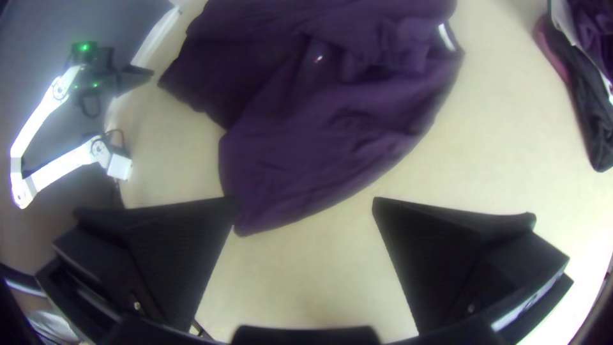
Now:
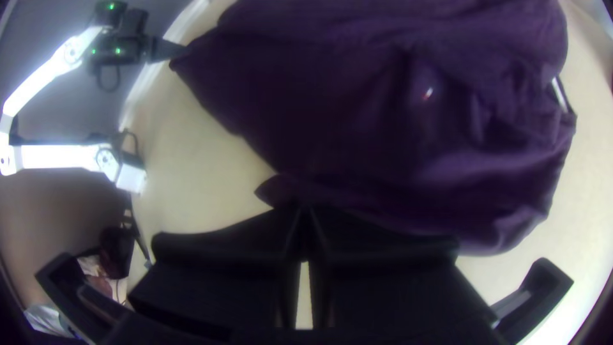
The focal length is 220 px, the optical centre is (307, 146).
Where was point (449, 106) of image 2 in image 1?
[333, 66]
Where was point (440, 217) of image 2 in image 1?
[328, 139]
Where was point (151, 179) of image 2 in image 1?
[136, 165]
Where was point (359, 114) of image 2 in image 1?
[276, 83]
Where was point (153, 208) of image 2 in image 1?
[138, 188]
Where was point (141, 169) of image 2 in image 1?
[128, 158]
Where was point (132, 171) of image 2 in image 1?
[120, 160]
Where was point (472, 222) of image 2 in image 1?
[355, 141]
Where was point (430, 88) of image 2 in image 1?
[321, 55]
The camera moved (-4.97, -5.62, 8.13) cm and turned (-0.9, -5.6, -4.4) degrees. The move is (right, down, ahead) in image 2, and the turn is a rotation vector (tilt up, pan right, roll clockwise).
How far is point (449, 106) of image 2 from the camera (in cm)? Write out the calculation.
Same point in image 1: (333, 66)
Lens distortion: too large to triangulate
Depth: about 13.9 cm
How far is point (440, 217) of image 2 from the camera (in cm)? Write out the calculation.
Same point in image 1: (328, 139)
Lens distortion: too large to triangulate
Depth: about 12.5 cm
